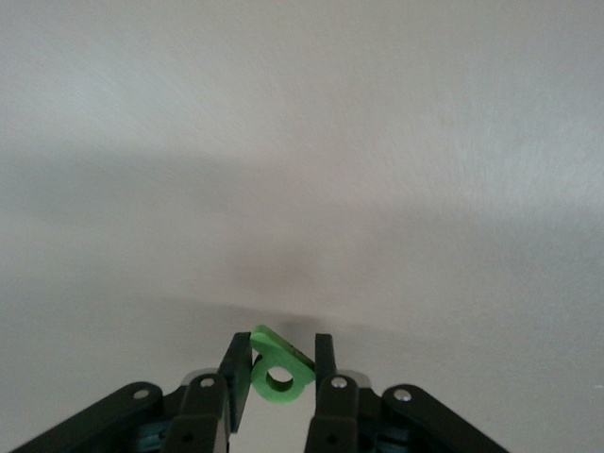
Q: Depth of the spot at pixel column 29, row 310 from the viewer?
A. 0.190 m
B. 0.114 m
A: A. 0.190 m
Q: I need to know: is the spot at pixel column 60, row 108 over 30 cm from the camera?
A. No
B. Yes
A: A. No
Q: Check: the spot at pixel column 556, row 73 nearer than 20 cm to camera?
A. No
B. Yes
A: B. Yes
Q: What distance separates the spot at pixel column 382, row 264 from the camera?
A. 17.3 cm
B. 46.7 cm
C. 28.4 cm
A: A. 17.3 cm
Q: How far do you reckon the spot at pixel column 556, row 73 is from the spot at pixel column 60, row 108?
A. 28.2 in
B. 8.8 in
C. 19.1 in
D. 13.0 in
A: B. 8.8 in
